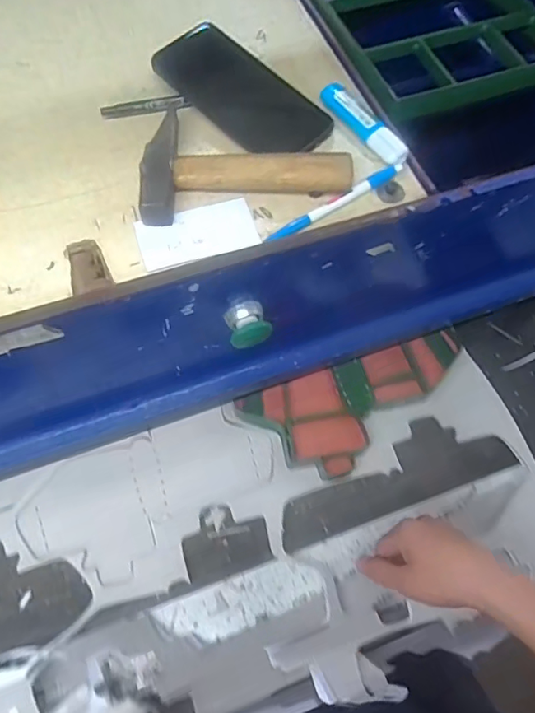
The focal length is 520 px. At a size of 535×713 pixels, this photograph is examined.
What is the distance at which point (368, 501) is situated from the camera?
0.622m

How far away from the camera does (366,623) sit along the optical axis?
1.826 ft

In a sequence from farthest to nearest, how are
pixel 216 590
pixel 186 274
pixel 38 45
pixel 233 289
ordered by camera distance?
pixel 216 590, pixel 38 45, pixel 233 289, pixel 186 274

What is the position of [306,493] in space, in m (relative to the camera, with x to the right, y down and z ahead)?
(0.046, 0.162, 0.618)

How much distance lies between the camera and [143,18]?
52.2 cm

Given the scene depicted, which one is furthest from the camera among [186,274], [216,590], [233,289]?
[216,590]

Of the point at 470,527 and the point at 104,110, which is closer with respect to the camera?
the point at 104,110

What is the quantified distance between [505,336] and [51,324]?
60.2cm

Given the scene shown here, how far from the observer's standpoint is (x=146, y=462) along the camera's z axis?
630 mm

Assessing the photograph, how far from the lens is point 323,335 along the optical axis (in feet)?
1.898

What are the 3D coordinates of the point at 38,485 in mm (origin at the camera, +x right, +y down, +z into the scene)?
(-268, 150, 612)

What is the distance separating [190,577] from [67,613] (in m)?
0.135

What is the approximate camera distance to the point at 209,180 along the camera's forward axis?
415mm

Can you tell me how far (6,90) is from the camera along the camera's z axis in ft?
1.546

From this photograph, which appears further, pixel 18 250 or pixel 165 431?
pixel 165 431

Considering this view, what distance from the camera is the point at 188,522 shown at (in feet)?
1.975

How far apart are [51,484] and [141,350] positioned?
0.261 metres

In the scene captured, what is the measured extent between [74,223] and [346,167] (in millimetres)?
219

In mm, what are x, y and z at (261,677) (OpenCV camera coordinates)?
(-6, 319, 522)

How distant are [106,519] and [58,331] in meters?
0.295

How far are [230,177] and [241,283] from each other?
85 millimetres

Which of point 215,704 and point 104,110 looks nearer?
point 104,110

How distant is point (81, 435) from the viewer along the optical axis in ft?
1.792
